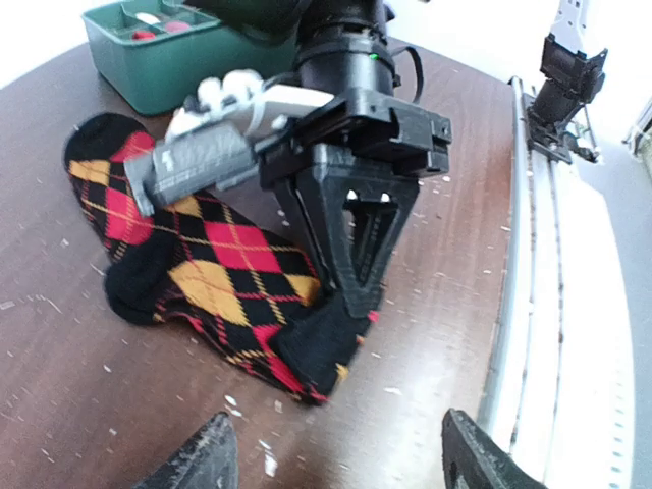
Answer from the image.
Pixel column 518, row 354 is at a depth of 7.7 in.
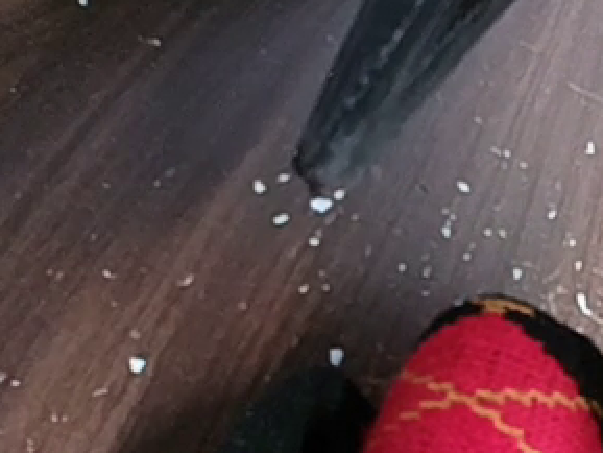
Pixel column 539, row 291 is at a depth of 6.8 in.
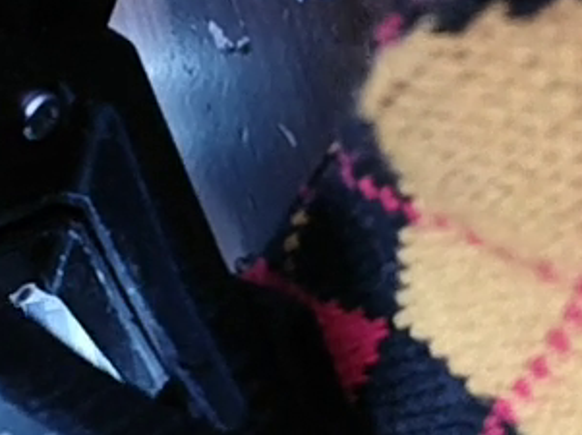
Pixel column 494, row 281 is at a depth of 2.2 in.
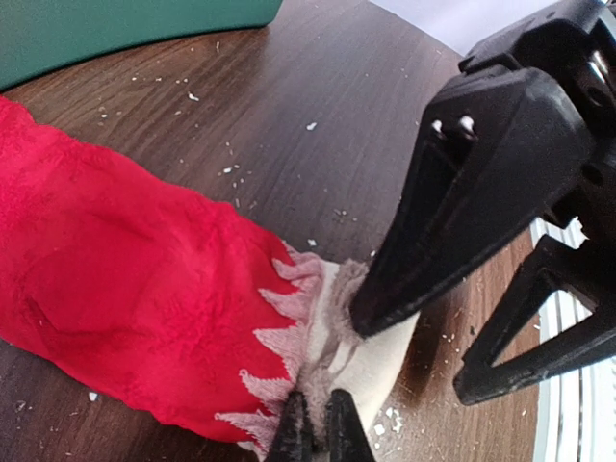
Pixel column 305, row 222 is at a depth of 5.5 in.
